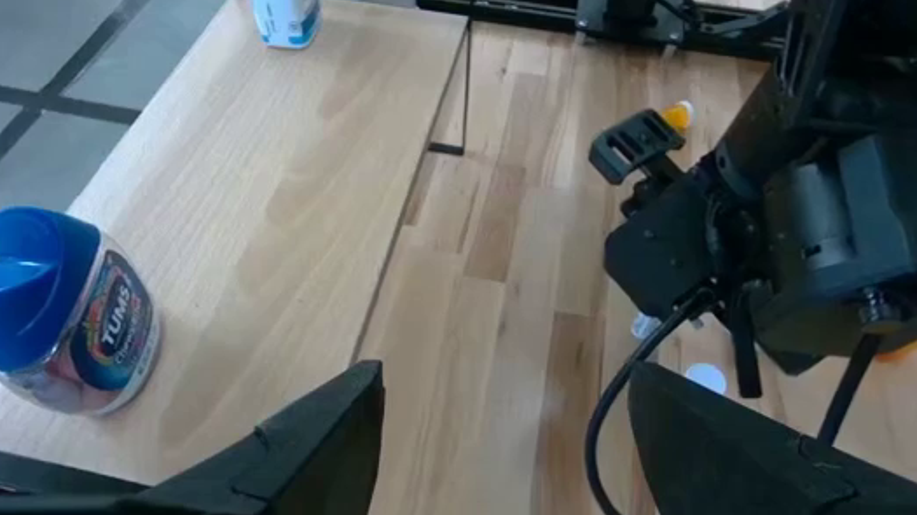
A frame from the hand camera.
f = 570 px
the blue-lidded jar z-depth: 0.209 metres.
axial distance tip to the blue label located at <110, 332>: 0.122 metres.
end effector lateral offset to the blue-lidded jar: Left by 0.166 metres.
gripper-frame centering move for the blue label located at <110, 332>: Left by 0.162 metres and down by 0.043 metres.
